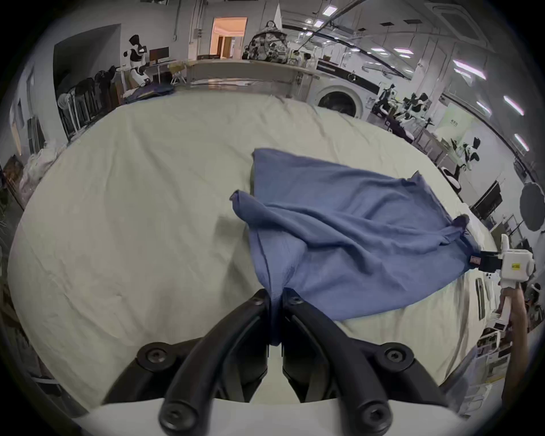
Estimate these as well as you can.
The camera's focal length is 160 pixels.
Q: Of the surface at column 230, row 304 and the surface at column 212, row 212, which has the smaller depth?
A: I'd say the surface at column 230, row 304.
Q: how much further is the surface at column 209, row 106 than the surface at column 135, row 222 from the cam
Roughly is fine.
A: About 26 centimetres.
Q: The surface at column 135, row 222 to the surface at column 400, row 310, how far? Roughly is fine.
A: Estimated: 40 centimetres.
